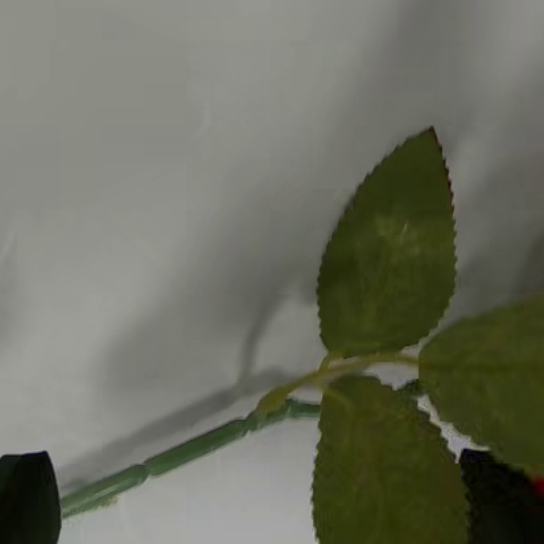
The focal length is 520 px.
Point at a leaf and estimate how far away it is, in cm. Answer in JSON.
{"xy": [394, 264], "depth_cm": 13.2}
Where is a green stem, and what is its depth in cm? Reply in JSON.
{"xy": [107, 490], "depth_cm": 14.5}
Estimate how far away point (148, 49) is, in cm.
10.3
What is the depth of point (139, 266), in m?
0.121
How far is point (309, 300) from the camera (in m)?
0.136
